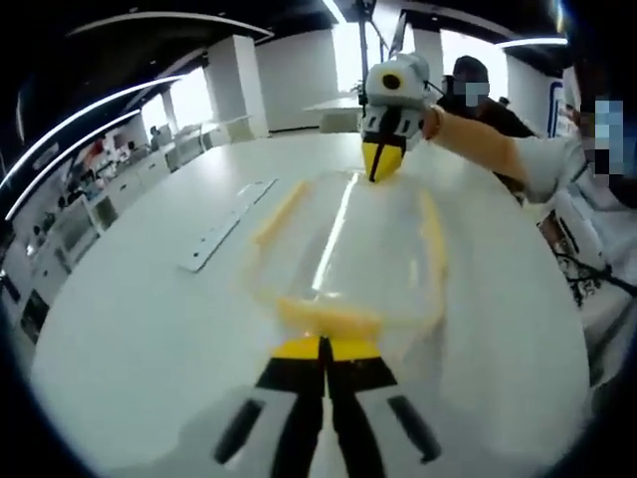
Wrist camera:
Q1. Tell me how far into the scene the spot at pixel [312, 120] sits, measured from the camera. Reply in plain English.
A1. The z-distance from the camera to the spot at pixel [312, 120] is 168.1 inches.

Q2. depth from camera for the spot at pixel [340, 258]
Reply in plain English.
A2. In this image, the depth of the spot at pixel [340, 258] is roughly 10.0 inches.

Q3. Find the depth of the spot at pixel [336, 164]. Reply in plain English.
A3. From where the picture was taken, the spot at pixel [336, 164] is about 19.6 inches away.

